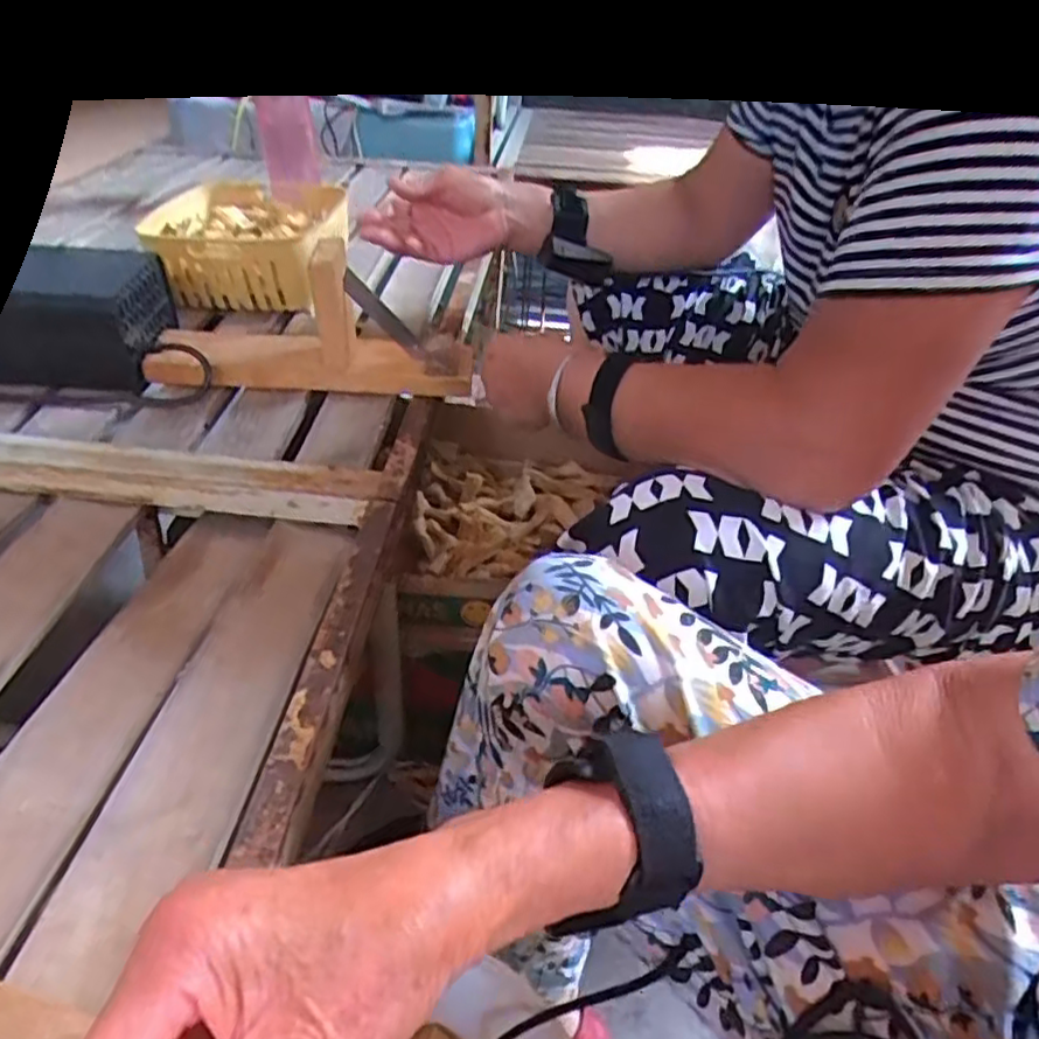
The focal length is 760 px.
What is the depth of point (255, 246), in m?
0.756
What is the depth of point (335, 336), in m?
0.619
